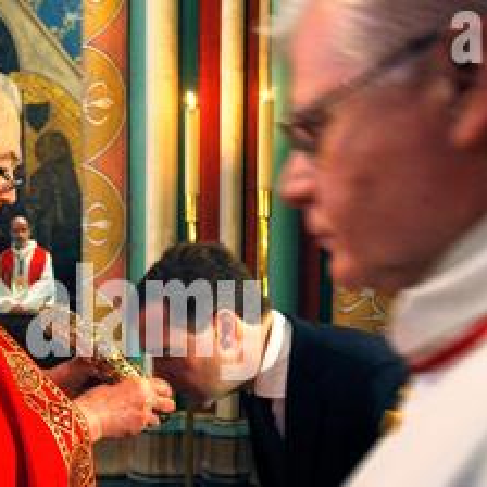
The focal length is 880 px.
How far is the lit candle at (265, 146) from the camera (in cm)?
213.8
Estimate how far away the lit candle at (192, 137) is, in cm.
220.5
